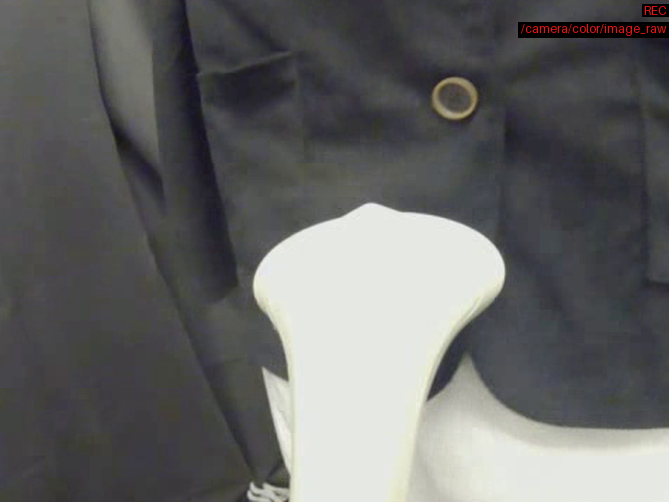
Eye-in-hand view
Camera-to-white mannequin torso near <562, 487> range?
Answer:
23.0 centimeters
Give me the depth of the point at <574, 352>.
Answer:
21.3 centimeters
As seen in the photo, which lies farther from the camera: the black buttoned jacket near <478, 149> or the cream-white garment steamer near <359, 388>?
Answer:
The black buttoned jacket
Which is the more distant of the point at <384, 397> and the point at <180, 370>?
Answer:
The point at <180, 370>
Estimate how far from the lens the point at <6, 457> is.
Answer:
67.4 centimeters
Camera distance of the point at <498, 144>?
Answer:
20.7 centimeters
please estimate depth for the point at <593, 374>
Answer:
20.7 centimeters
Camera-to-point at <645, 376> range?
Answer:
19.2 centimeters
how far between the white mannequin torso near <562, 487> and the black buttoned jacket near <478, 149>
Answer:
24.6 centimeters
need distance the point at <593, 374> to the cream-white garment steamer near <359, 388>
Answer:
15.8 centimeters
